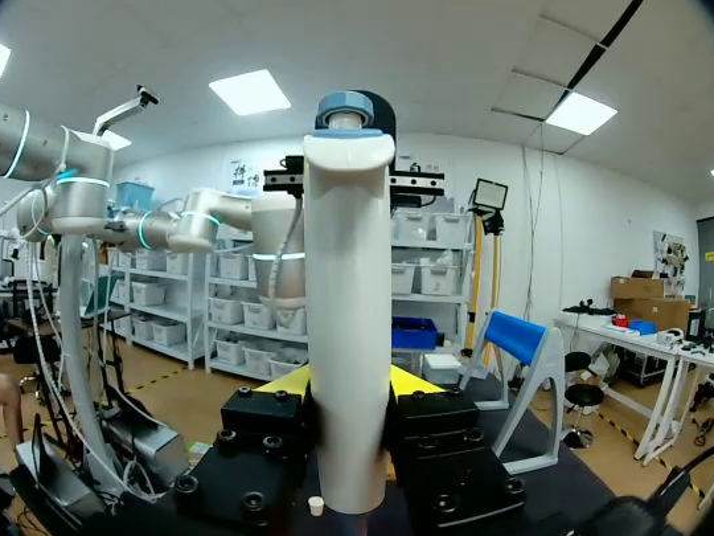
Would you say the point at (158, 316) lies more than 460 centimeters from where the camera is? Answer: No.
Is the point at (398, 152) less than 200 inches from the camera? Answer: Yes.
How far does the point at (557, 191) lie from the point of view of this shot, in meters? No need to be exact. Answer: The point at (557, 191) appears at a camera distance of 2.51 meters.
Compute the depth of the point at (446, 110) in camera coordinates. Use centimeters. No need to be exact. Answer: Looking through the camera, the point at (446, 110) is about 221 centimeters away.
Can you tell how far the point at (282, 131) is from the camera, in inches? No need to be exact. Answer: Relative to the camera, the point at (282, 131) sits at a depth of 112 inches.
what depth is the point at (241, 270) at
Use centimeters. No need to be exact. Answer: The distance from the camera to the point at (241, 270) is 240 centimeters.
